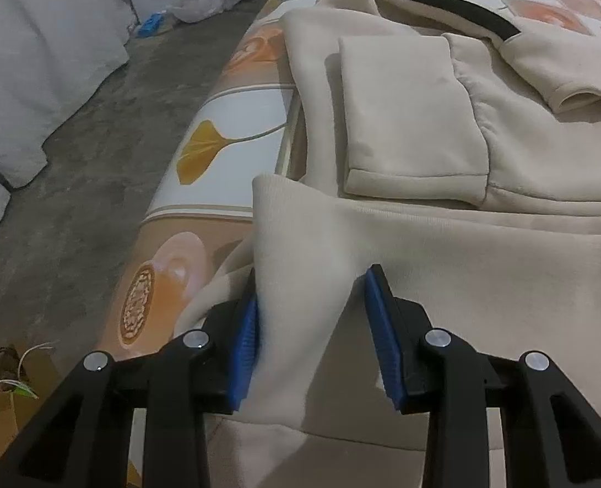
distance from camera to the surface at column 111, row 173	34.4 in.
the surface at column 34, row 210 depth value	33.8 in.
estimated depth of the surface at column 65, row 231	31.5 in.
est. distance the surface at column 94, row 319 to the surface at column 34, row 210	20.1 in.
